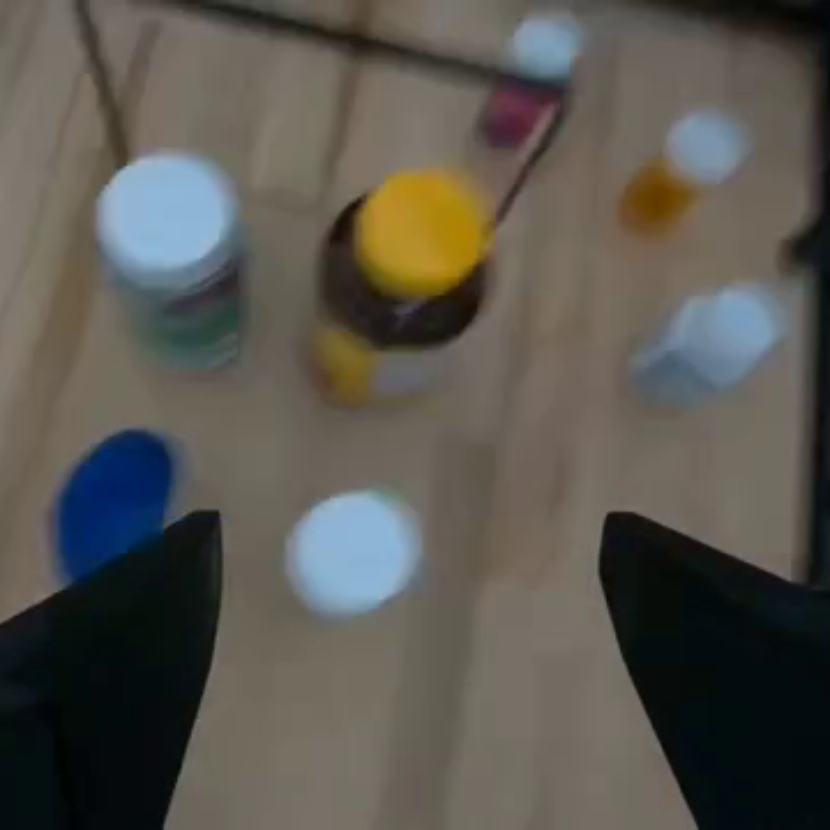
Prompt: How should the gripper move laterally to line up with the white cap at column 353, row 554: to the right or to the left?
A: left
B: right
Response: A

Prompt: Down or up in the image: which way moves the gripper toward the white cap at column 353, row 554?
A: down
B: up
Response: A

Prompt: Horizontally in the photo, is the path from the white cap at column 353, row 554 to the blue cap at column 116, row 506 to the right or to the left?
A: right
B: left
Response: B

